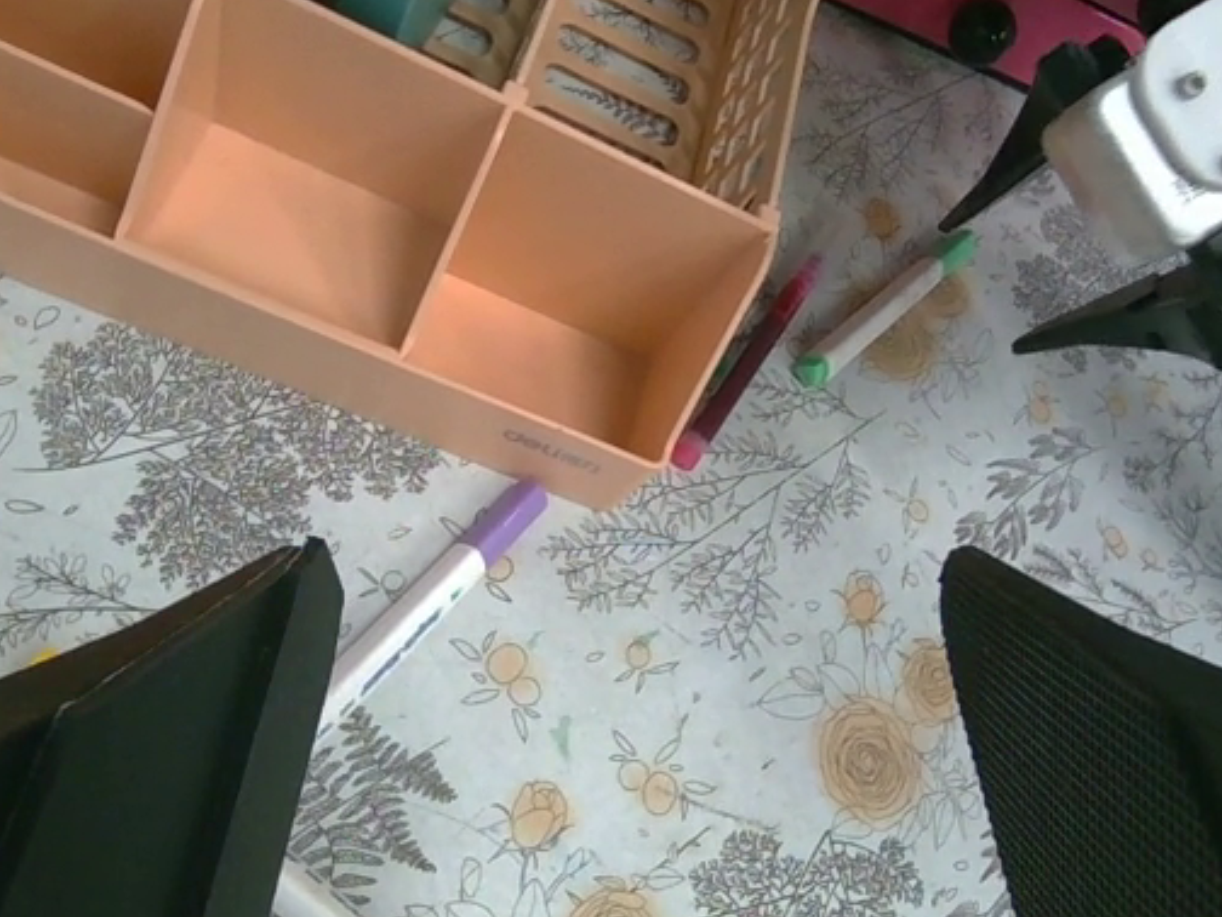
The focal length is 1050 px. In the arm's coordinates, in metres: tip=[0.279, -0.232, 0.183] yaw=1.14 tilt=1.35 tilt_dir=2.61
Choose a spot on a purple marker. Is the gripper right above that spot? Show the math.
Purple marker: pixel (510, 513)
Spot straight below the gripper: (396, 741)
Offset right in the picture ≈ 0.026 m
Offset up in the picture ≈ 0.069 m
Picture right, in the arm's axes = (cos(yaw), sin(yaw)) = (cos(1.14), sin(1.14)) = (0.418, 0.909)
Picture up, in the arm's axes = (-sin(yaw), cos(yaw)) = (-0.909, 0.418)
Move = offset right × picture right + offset up × picture up = 0.026 × (0.418, 0.909) + 0.069 × (-0.909, 0.418) = (-0.052, 0.052) m
Goal = tip + move = (0.279, -0.232) + (-0.052, 0.052) = (0.227, -0.180) m
Length of the move = √((-0.052)² + 0.052²) = 0.074 m
Lined up (within 0.02 m)? 0.074 ≥ 0.02, so no
